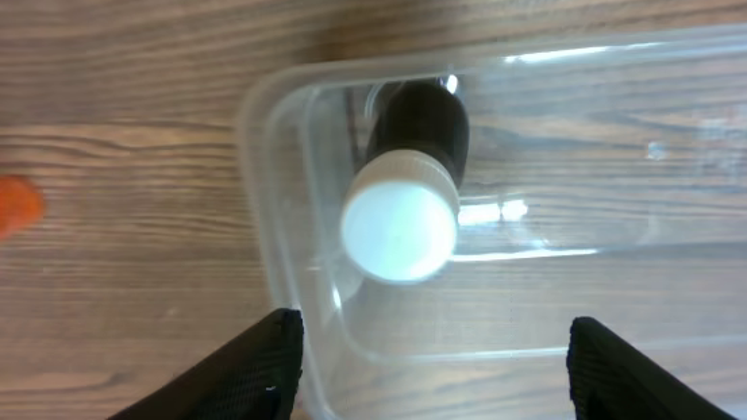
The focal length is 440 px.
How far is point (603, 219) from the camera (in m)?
0.231
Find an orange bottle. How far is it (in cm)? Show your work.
Position in the image: (22, 204)
Edges: (22, 178), (22, 228)
Apparent size = 228 - 178 = 50 px
True size ≈ 2.5 cm
Distance from the camera = focal length × true size / apparent size = 440 × 2.5 / 50 = 22.0 cm
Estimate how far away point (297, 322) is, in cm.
9.6
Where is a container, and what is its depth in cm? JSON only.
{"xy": [662, 191], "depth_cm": 22.5}
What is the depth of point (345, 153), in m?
0.217
